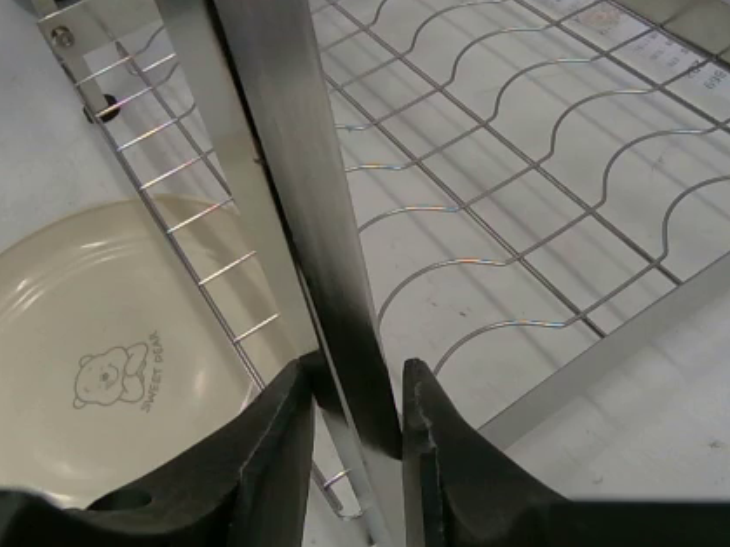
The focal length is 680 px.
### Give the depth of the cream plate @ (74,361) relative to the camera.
Maybe 345mm.

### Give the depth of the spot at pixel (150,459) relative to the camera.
Maybe 306mm.

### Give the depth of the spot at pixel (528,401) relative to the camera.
Maybe 218mm.

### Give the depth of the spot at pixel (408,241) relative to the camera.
Maybe 365mm.

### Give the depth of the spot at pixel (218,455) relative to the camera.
Maybe 91mm.

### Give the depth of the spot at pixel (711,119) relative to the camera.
Maybe 387mm.

